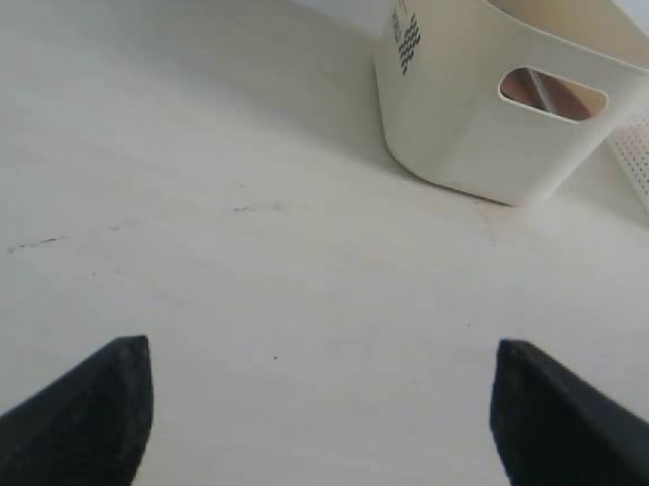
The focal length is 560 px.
Distance between the spot at 369,207 and the spot at 555,268 please
In centimetres, please. Round it.
15
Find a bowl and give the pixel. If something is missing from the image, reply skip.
skip
What distance is the bin at 473,130 from the camera at in centimetres? Round it. If something is missing from the image, reply skip.
41
